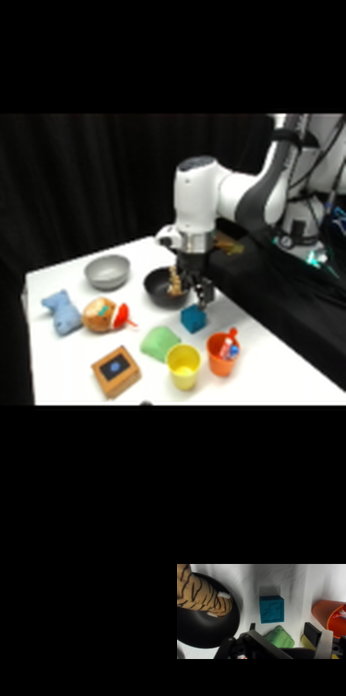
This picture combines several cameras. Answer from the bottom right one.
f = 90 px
The z-distance from the camera to point (260, 605) is 0.204 metres.
The z-distance from the camera to the dark bowl seen at (203, 626) is 0.261 metres.
The z-distance from the camera to the cube seen at (271, 608) is 0.208 metres.
The z-distance from the camera to point (184, 589) is 0.146 metres.
